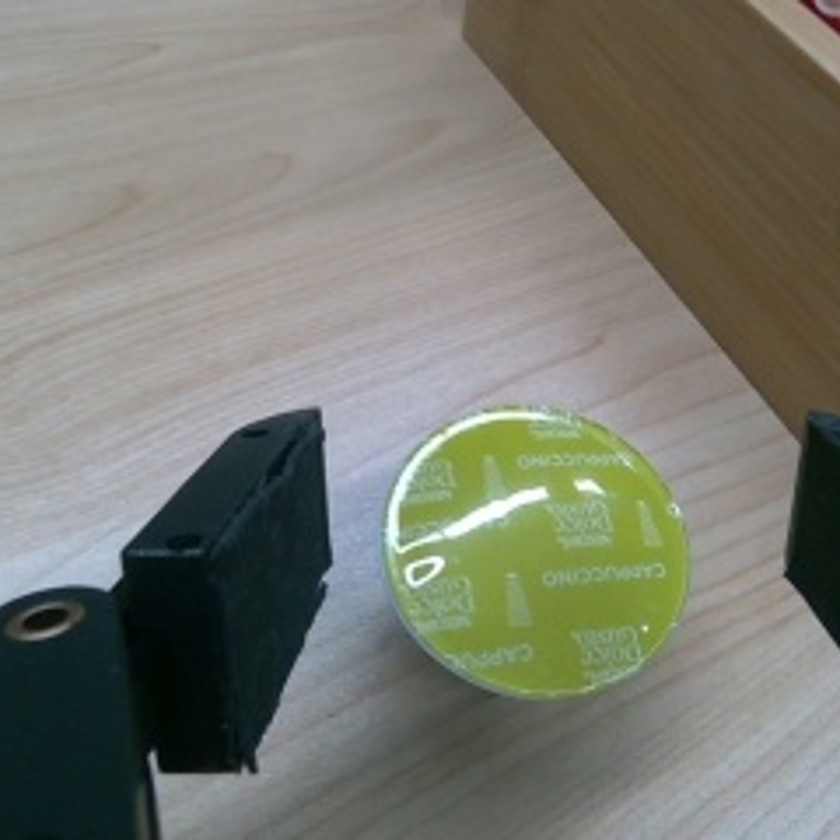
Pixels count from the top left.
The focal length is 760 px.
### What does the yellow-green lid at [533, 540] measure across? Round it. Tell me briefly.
From the image, the width of the yellow-green lid at [533, 540] is estimated at 0.05 meters.

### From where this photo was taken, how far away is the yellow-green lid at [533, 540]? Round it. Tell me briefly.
The camera sees the yellow-green lid at [533, 540] at a depth of 0.13 meters.

